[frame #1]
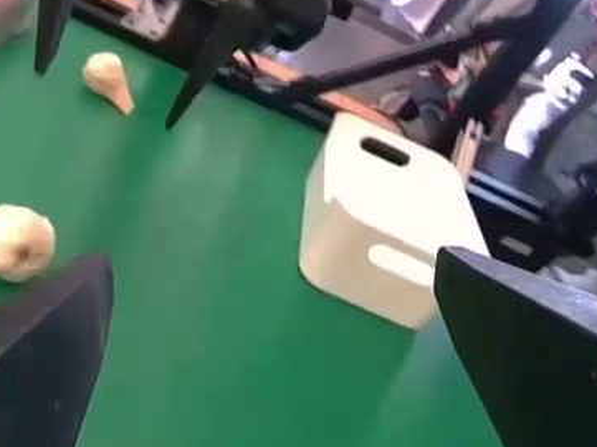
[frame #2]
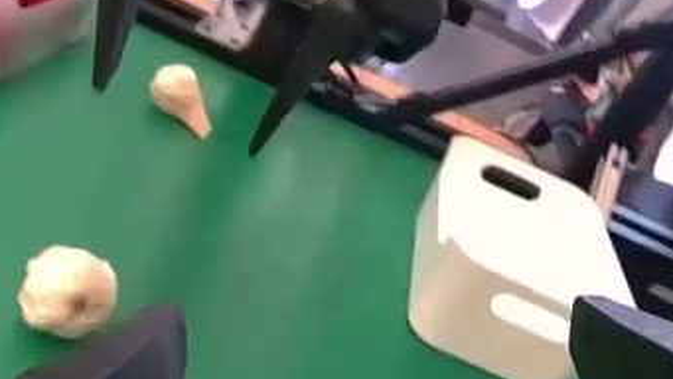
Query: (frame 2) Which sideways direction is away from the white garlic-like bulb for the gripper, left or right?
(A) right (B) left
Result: A
